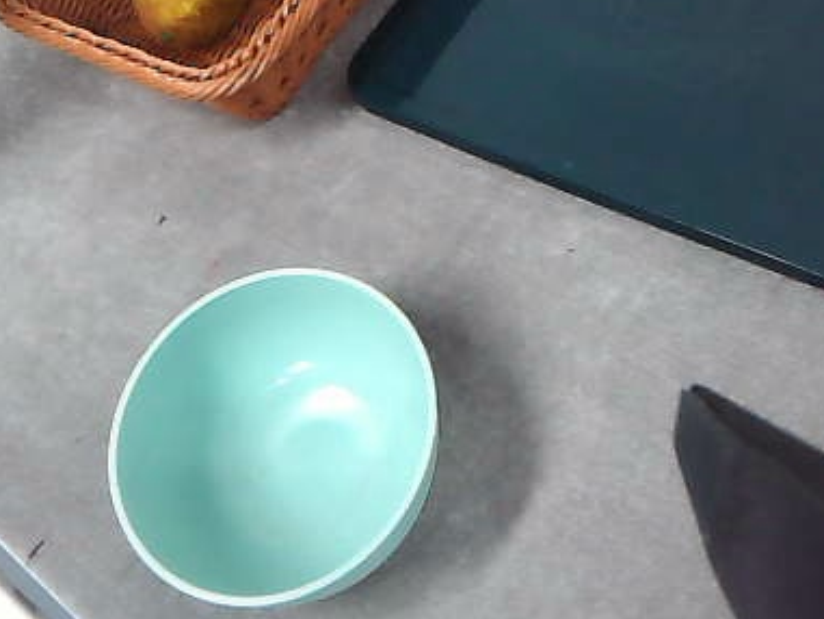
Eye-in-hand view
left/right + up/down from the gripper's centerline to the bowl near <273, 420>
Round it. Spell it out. Left by one inch, down by six inches
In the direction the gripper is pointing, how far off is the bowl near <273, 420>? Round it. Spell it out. Nine inches
